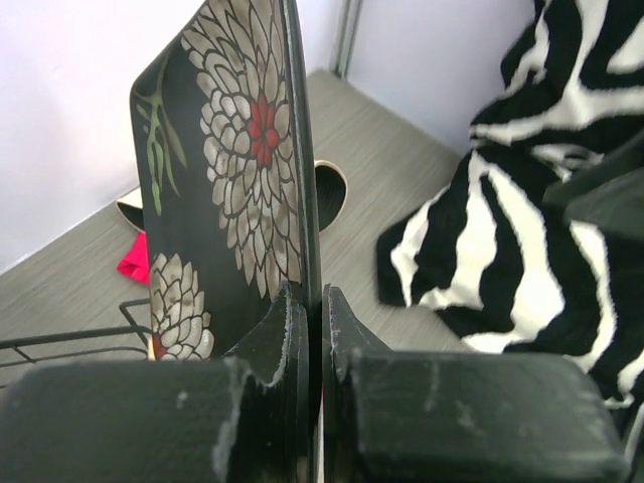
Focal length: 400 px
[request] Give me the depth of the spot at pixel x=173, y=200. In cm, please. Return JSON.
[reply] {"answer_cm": 22.8}
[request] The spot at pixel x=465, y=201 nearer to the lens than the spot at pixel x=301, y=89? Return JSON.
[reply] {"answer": false}
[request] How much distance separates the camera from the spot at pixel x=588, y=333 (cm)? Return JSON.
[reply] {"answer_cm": 46.2}
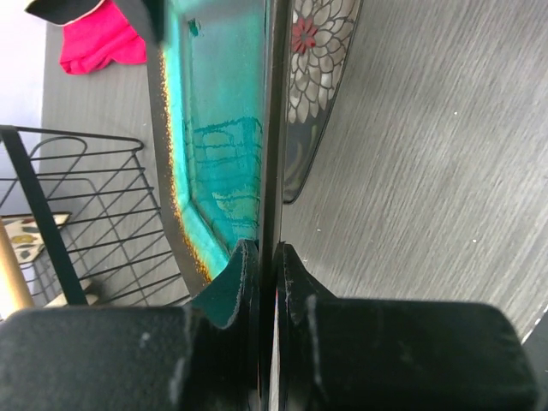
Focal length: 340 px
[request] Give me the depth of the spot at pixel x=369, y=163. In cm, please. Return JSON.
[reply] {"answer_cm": 27.6}
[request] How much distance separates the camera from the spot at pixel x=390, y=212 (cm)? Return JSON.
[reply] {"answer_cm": 27.3}
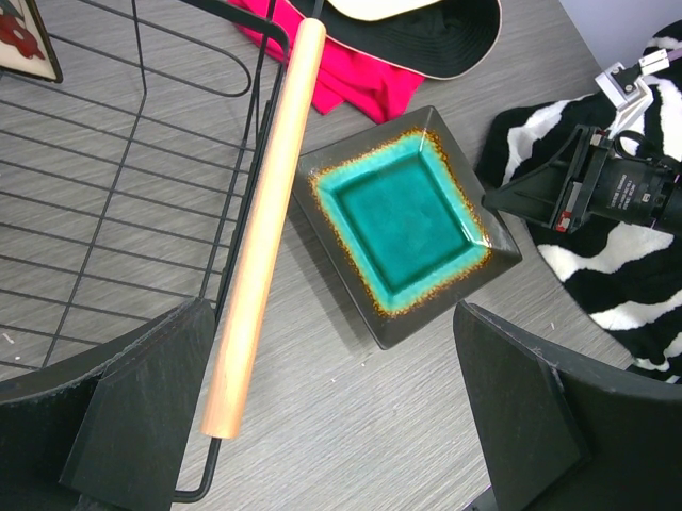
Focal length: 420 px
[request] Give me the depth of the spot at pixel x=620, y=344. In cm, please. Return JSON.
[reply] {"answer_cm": 52.8}
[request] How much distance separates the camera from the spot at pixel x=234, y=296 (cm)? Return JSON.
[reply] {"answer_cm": 20.5}
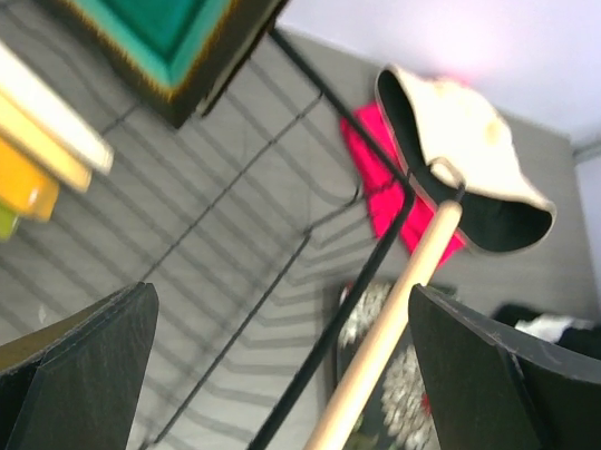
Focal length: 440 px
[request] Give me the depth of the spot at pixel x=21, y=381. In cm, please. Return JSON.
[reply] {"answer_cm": 7.2}
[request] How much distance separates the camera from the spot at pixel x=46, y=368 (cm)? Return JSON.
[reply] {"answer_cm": 7.9}
